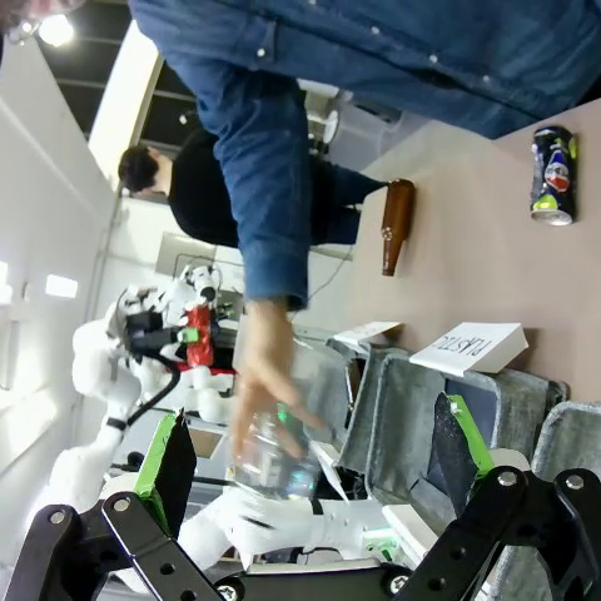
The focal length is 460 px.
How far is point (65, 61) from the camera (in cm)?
468.0
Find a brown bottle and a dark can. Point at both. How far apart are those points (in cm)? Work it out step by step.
Brown bottle: pixel (397, 219), depth ~ 86.2 cm
Dark can: pixel (552, 205), depth ~ 43.9 cm
Gap across the image ~ 10.3 cm
Depth gap = 86.2 - 43.9 = 42.3 cm
Total distance = sqrt(gap across the image**2 + depth gap**2) = sqrt(10.3**2 + 42.3**2) = 43.5 cm
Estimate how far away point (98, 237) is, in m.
4.802
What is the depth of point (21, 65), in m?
2.191
